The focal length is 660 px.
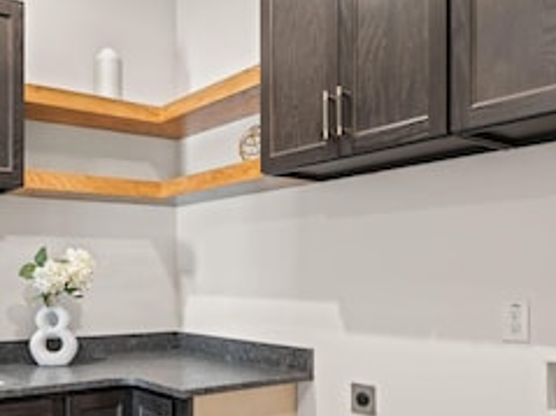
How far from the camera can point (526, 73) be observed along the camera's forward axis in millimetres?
1758

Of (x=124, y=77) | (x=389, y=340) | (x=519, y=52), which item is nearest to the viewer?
(x=519, y=52)

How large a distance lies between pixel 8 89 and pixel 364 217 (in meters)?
1.48

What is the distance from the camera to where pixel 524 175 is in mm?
2079

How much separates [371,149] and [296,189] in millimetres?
716

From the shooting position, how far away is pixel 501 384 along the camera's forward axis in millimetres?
2052

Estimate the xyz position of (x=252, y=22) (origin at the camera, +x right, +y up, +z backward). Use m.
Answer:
(-0.14, 0.82, -3.11)

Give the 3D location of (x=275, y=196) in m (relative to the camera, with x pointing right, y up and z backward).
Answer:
(-0.02, 0.04, -2.88)

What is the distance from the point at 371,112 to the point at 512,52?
0.45 meters

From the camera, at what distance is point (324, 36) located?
7.46 feet

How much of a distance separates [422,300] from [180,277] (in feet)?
4.90

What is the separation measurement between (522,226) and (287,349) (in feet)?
3.58

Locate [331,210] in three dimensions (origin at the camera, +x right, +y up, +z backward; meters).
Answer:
(0.19, -0.02, -2.65)

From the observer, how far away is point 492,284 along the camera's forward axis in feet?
6.94

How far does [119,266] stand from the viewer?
126 inches

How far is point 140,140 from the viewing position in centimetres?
338

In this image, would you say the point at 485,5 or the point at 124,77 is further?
the point at 124,77

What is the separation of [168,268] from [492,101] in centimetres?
201

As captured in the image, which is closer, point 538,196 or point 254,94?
point 538,196

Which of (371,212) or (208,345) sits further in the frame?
(208,345)

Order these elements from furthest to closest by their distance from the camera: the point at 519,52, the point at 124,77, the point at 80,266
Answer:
the point at 124,77, the point at 80,266, the point at 519,52

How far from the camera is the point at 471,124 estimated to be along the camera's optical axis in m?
1.87

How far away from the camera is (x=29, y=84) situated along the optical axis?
2846 millimetres
